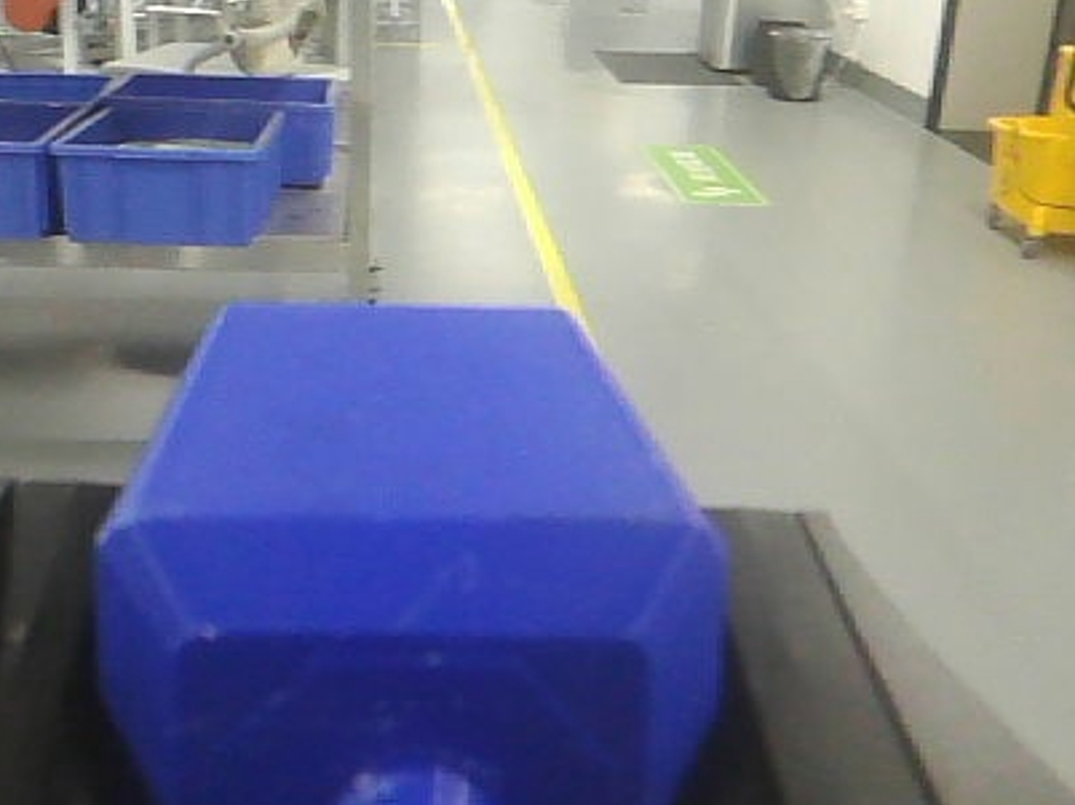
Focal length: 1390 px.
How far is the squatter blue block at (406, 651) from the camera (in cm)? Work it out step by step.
Real span ≈ 4.0 cm
Endpoints: (96, 647), (724, 656)
Span in pixels = √((724 - 96)² + (656 - 647)²) = 628 px
Distance = focal length · real span / span in pixels = 1390 · 4.0 / 628 = 8.9 cm
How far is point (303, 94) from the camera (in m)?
2.745
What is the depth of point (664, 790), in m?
0.086
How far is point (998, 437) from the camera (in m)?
2.527
